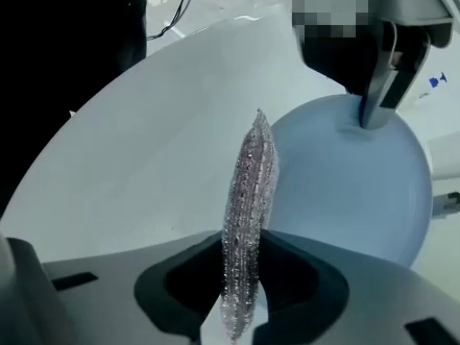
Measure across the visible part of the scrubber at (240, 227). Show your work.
Physical size ≈ 2.2 cm
Opposite edges: (223, 224), (261, 231)
Size in the image = √((261 - 223)² + (231 - 224)²) = 39 px
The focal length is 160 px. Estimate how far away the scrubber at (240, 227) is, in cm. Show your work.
Depth = focal length · physical size / size in the image = 160 · 2.2 / 39 = 9.0 cm
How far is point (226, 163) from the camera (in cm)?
24.4
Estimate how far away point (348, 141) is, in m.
0.148
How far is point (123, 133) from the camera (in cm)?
15.8
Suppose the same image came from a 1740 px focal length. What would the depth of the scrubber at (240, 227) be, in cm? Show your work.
Depth = focal length · physical size / size in the image = 1740 · 2.2 / 39 = 98.2 cm
